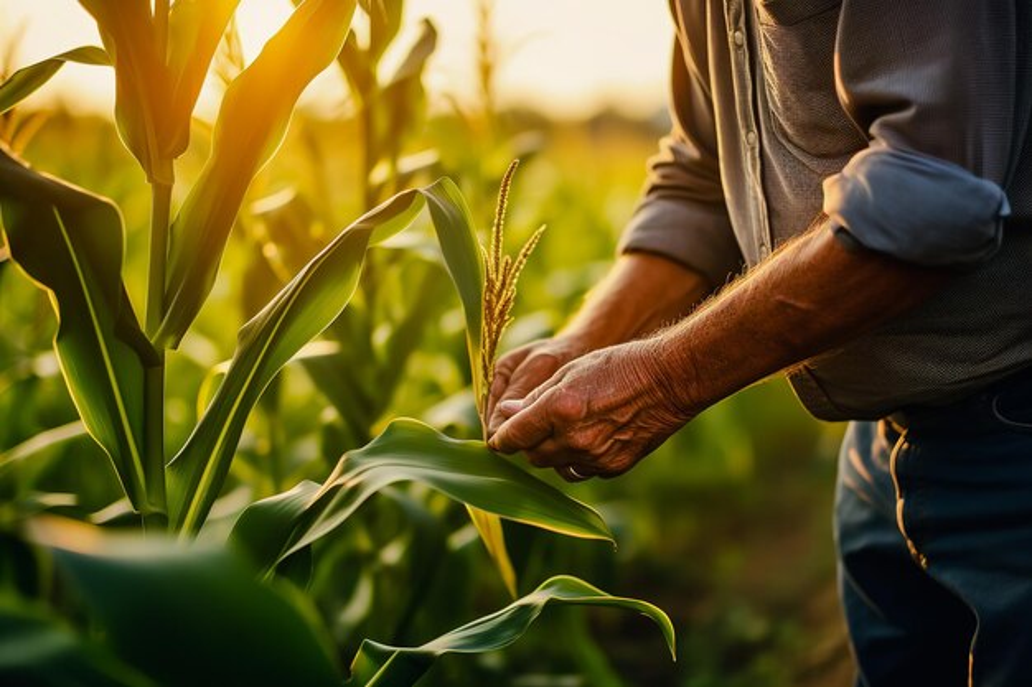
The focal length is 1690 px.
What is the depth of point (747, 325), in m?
1.28
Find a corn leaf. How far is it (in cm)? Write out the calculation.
Position in the image: (473, 313)
Opposite edges: (450, 185), (513, 593)
Span in the image = sqrt((513 - 450)^2 + (593 - 185)^2) = 413 px
Physical span ≈ 33.0 cm
Distance from the camera = focal length * physical span / span in the image = 1690 * 33.0 / 413 = 135.0 cm
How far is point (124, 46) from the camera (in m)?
1.25
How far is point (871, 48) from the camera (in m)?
1.23
